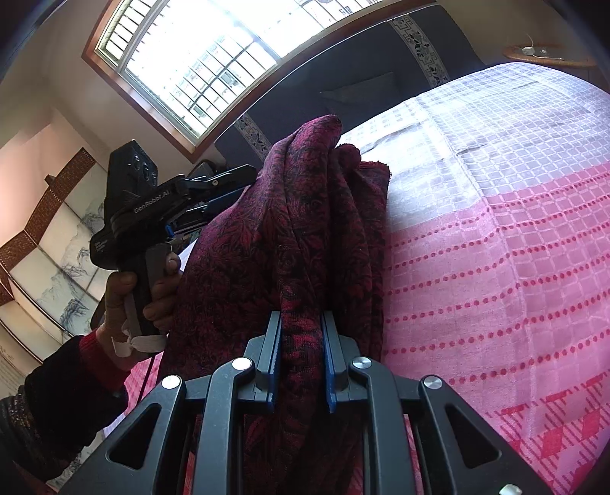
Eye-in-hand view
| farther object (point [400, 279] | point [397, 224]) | point [397, 224] |
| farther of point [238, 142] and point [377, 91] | point [238, 142] |
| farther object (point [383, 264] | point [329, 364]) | point [383, 264] |
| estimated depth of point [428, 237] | 14.7 cm |
